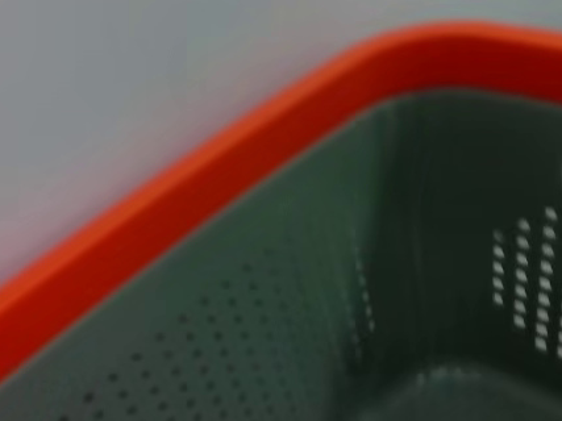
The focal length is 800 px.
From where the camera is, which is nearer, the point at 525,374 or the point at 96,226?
the point at 96,226

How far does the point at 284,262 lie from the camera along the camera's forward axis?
30.8 centimetres

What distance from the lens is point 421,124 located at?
0.31m

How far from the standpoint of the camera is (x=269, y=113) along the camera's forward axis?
0.27 meters

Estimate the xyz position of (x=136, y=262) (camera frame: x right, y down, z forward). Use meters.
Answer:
(-0.046, 0.017, 0.255)

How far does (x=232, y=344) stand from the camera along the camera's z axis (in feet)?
1.01

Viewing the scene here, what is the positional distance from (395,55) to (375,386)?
0.571ft

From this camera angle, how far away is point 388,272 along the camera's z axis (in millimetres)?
360

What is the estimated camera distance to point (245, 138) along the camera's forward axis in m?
0.27

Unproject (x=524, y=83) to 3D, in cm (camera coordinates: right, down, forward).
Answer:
(8.5, -4.5, 28.3)

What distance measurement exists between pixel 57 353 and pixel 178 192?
0.203 ft

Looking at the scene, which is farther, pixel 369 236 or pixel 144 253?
pixel 369 236

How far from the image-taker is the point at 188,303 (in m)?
0.28

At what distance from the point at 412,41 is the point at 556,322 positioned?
14.2 centimetres

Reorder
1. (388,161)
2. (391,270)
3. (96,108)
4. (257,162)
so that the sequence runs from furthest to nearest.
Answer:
(391,270) > (388,161) > (257,162) > (96,108)

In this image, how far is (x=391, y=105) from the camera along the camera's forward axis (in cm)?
30.4

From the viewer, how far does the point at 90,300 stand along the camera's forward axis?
248mm

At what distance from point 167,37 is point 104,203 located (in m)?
0.06

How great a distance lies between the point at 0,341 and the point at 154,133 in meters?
0.08

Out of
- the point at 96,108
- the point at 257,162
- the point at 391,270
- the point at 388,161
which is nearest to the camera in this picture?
the point at 96,108

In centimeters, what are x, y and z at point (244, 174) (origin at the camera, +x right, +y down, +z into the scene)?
(-1.3, -1.2, 27.3)

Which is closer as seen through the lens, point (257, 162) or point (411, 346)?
point (257, 162)
